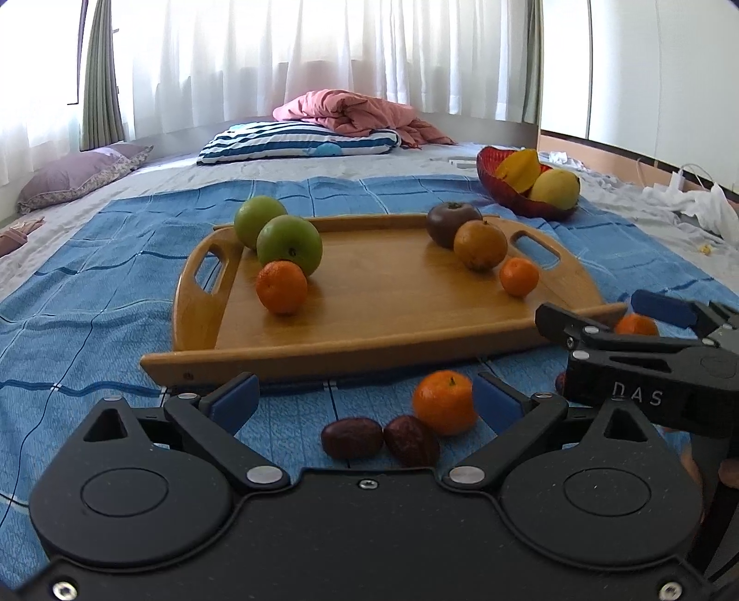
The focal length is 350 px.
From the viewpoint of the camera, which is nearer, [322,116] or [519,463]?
[519,463]

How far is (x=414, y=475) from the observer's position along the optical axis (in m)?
0.061

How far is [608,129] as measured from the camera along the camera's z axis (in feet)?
3.594

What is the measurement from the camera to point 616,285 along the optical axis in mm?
304

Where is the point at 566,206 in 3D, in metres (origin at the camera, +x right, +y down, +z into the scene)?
(0.352, -0.150, 0.528)

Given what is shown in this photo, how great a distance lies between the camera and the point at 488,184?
0.581 meters

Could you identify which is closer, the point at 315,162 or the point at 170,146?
the point at 315,162

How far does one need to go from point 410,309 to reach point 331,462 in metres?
0.148

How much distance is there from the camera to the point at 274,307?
0.829 ft

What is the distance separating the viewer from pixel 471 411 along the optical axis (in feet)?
0.555

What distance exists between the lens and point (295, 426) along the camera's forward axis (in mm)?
179

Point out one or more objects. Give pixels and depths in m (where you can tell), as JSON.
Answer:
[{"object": "small orange", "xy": [518, 276], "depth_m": 0.283}, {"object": "blue blanket", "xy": [69, 286]}]

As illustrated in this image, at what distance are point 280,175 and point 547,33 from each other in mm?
1642

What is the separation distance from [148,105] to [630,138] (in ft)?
7.260

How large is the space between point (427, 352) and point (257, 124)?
133.2cm

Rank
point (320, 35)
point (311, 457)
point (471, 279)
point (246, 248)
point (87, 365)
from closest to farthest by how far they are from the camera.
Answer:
point (311, 457)
point (87, 365)
point (471, 279)
point (246, 248)
point (320, 35)

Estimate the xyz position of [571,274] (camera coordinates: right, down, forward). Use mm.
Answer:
(200, -17, 298)

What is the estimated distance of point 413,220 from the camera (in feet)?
1.432
